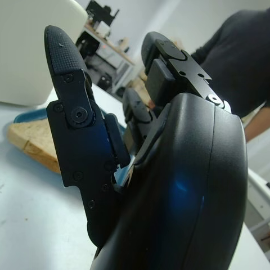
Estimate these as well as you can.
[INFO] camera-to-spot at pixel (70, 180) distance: 0.07 metres
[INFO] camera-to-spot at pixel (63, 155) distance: 0.07 metres
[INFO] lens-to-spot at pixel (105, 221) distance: 0.07 metres
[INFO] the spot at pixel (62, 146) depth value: 0.07 metres
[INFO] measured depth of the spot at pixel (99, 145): 0.07 metres
